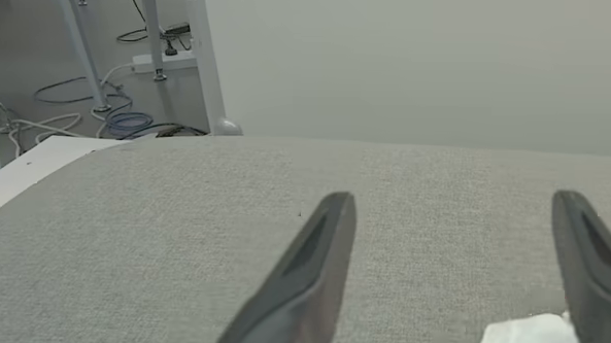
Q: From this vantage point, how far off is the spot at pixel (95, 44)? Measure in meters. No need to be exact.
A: 2.06 m
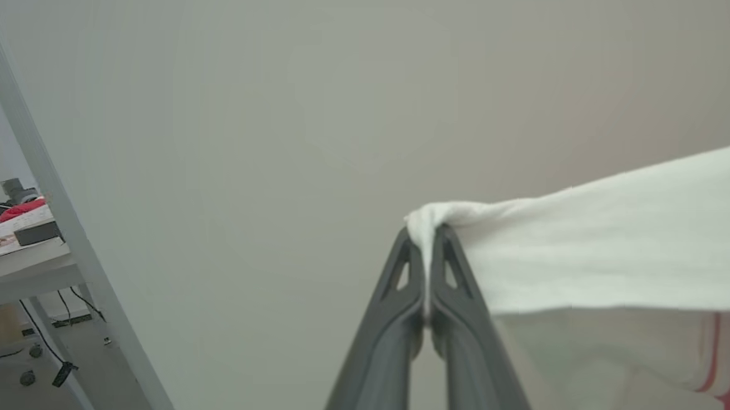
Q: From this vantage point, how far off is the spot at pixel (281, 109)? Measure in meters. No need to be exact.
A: 0.37 m
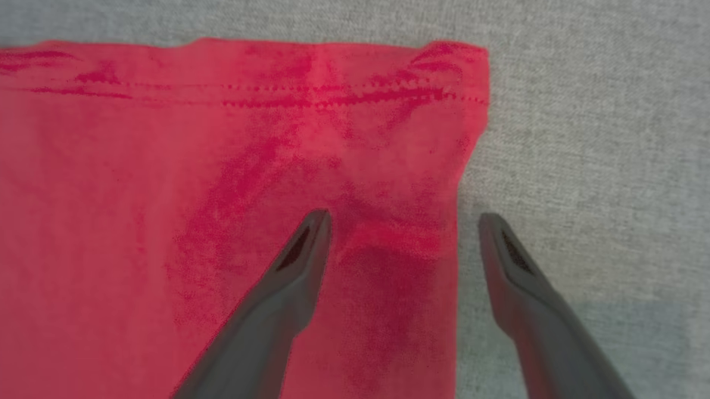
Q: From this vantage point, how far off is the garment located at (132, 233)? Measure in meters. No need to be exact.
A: 0.13 m
